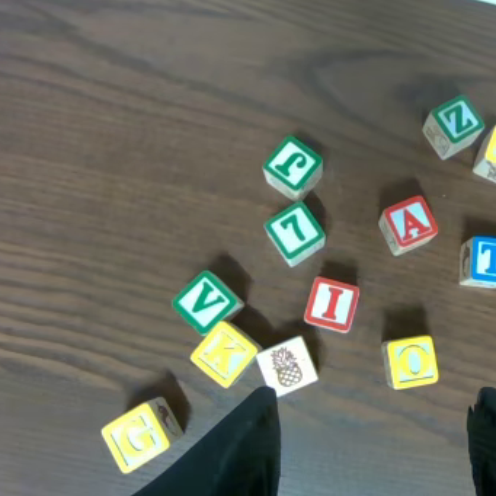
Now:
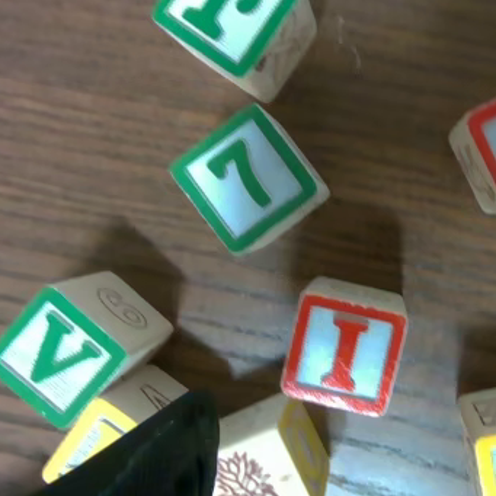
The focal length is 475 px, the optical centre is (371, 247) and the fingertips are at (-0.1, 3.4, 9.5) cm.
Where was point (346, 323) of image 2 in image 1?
[333, 290]
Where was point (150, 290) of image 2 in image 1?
[235, 286]
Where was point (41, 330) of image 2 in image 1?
[200, 289]
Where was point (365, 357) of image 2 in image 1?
[341, 305]
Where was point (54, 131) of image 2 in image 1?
[197, 211]
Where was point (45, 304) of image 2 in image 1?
[203, 278]
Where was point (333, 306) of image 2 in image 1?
[328, 283]
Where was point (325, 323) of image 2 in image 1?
[324, 290]
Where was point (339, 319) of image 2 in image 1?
[331, 288]
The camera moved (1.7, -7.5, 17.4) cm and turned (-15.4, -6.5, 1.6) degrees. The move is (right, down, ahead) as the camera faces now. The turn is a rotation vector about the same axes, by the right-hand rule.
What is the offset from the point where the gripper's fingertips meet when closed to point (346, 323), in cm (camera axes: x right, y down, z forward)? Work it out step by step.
Match in image 1: (333, 290)
Lens distortion: small
Corrected for the turn = (333, 290) rotated by (15.4, 6.5, -1.6) degrees = (387, 162)
Parallax in y = 162 - 323 = -161 px
Pixels from centre = 162 - 247 = -85 px
Depth = (focal length · move down - pixels from centre · move ahead) / parallax = (475 · (-7.5) - (-85) · 17.4) / (-161) = (-3562.5 - (-1479)) / (-161) = -2083.5 / (-161) = 12.9 cm
Right of the camera = (x - centre x) · depth / focal length = (346 - 371) · 12.9 / 475 = -0.7 cm
Down from the camera = (y - centre y) · depth / focal length = (323 - 247) · 12.9 / 475 = 2.1 cm
From the fingertips = (right, down, depth) - fingertips = (-0.7, 2.1, 12.9) - (-0.1, 3.4, 9.5) = (-0.6, -1.3, 3.4) cm
Between the fingers? no
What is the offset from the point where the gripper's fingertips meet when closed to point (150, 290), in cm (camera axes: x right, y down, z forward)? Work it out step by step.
Match in image 1: (235, 286)
Lens distortion: small
Corrected for the turn = (235, 286) rotated by (15.4, 6.5, -1.6) degrees = (290, 161)
Parallax in x = 290 - 150 = 140 px
Pixels from centre = 290 - 371 = -81 px
Depth = (focal length · move right - pixels from centre · move ahead) / parallax = (475 · 1.7 - (-81) · 17.4) / 140 = (807.5 - (-1409.4)) / 140 = 2216.9 / 140 = 15.8 cm
Right of the camera = (x - centre x) · depth / focal length = (150 - 371) · 15.8 / 475 = -7.4 cm
Down from the camera = (y - centre y) · depth / focal length = (290 - 247) · 15.8 / 475 = 1.4 cm
From the fingertips = (right, down, depth) - fingertips = (-7.4, 1.4, 15.8) - (-0.1, 3.4, 9.5) = (-7.3, -2.0, 6.3) cm
Between the fingers? no
